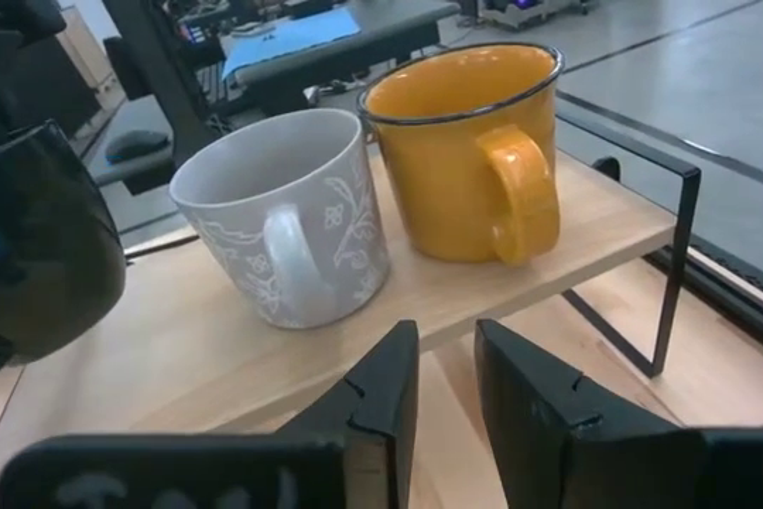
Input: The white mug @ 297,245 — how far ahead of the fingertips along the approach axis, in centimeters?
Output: 7.0 centimeters.
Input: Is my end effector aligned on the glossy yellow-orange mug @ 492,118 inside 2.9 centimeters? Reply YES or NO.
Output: NO.
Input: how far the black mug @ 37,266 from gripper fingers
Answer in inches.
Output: 7.1 inches.
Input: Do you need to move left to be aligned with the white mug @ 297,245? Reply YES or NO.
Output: YES.
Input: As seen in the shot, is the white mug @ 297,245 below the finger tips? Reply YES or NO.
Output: NO.
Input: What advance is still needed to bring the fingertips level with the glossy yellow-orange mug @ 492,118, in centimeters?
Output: 12.0 centimeters.
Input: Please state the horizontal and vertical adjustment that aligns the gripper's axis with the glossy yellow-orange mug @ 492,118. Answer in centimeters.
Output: Right 3.1 centimeters and up 4.2 centimeters.
